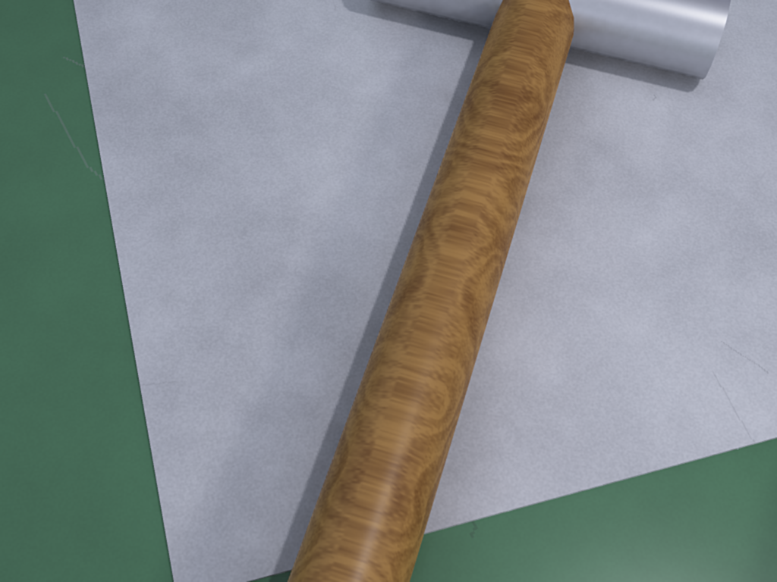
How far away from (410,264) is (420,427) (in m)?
0.046

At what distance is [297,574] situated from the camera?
0.206m

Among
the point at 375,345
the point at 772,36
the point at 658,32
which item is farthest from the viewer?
the point at 772,36

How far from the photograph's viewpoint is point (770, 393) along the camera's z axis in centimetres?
25.5

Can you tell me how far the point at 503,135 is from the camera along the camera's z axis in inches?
10.48

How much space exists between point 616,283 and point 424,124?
0.252ft

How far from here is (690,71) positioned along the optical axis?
1.001 feet

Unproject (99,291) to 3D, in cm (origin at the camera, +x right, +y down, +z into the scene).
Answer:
(-7.8, 0.0, 26.7)

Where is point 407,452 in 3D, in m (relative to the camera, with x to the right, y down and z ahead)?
(0.004, 0.036, 0.217)

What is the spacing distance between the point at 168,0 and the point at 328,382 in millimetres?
152

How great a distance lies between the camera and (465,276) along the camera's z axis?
0.794 feet

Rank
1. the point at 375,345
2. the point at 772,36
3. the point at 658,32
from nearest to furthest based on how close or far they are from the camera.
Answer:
the point at 375,345
the point at 658,32
the point at 772,36

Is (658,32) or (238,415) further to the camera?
(658,32)

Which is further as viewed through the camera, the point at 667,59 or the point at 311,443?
the point at 667,59

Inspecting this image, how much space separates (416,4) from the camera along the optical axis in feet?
1.036

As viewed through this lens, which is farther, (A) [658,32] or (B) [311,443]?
(A) [658,32]

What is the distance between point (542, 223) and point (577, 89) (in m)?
0.055

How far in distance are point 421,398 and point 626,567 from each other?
0.063 metres

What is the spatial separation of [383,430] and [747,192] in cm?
14.2

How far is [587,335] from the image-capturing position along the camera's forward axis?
0.263 meters

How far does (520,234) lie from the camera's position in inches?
11.02

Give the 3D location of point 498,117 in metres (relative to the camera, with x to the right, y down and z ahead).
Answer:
(0.030, -0.048, 0.270)

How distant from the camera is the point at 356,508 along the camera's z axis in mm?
209
